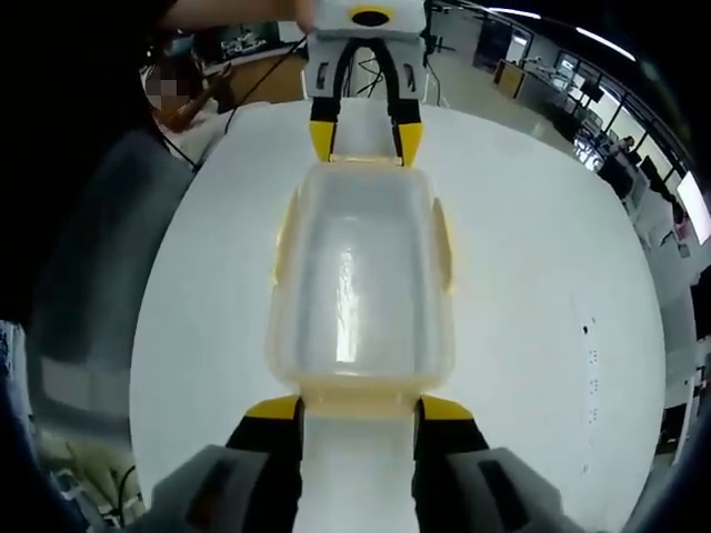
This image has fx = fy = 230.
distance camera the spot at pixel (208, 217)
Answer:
25.4 cm.
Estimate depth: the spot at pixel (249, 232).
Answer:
24.3 cm.
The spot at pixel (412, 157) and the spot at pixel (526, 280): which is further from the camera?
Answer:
The spot at pixel (526, 280).
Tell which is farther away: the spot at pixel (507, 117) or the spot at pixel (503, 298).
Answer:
The spot at pixel (507, 117).
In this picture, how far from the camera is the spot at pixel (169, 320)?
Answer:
19.9 cm.
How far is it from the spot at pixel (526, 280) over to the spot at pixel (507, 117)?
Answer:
345.4 cm.
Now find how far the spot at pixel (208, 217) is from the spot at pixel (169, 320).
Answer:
14.1 cm.
